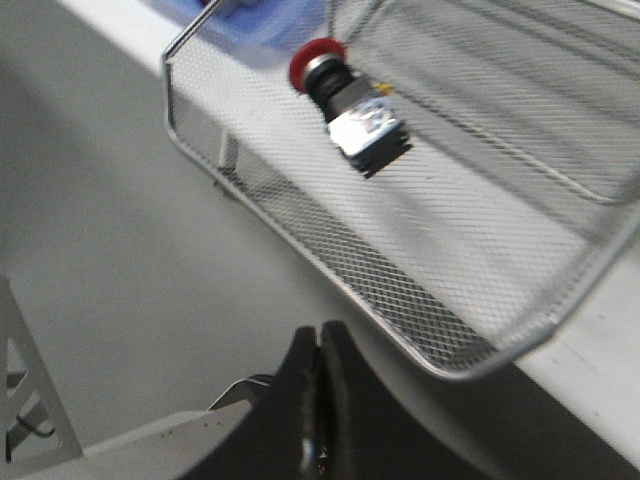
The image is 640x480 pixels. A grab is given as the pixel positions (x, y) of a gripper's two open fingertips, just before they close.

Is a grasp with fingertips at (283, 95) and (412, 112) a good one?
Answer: Yes

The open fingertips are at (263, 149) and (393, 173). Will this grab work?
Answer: No

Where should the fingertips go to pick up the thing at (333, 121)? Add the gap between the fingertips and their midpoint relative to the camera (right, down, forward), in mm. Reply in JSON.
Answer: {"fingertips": [[312, 142], [389, 92]], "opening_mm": 57, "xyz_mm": [21, -69, 307]}

